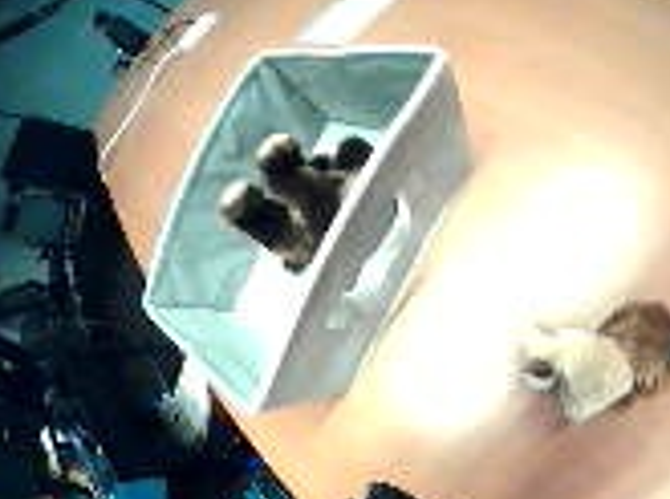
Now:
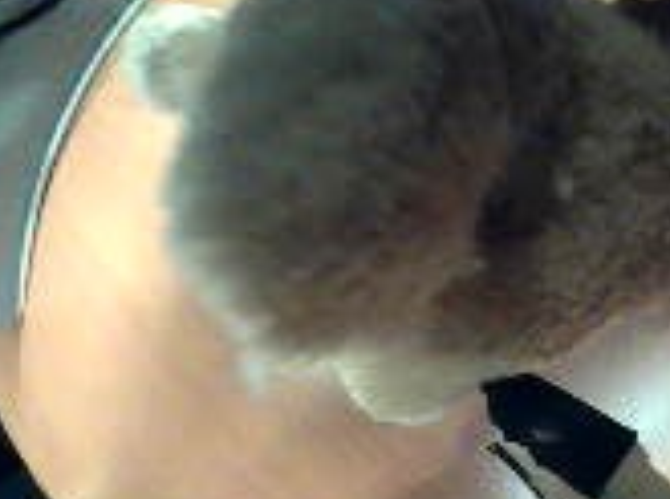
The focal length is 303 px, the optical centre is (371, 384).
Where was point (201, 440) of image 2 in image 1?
[483, 448]
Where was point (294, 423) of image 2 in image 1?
[527, 437]
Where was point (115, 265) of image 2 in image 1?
[448, 377]
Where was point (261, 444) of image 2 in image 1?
[512, 447]
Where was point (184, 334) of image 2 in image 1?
[485, 406]
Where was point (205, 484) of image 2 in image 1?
[478, 470]
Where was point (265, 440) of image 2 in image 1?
[514, 445]
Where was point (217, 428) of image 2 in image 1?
[493, 442]
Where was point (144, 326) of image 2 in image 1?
[463, 402]
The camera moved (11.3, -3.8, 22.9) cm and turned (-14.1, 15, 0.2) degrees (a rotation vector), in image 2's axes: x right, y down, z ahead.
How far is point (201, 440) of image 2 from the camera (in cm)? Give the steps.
Same point in image 1: (483, 448)
Lens distortion: too large to triangulate
Depth ≈ 12.5 cm
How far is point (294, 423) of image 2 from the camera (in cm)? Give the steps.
Same point in image 1: (527, 437)
Lens distortion: too large to triangulate
Depth ≈ 11.3 cm
